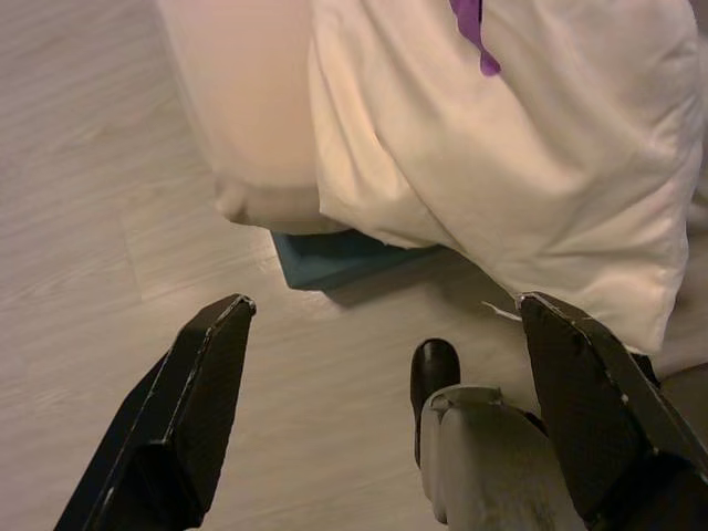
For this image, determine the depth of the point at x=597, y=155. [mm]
163mm
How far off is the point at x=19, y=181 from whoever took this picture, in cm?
84.3cm
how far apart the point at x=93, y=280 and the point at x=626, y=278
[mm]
861mm
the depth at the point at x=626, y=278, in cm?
20.1cm
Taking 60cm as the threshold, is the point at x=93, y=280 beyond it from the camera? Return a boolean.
true
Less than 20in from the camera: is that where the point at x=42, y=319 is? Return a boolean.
false
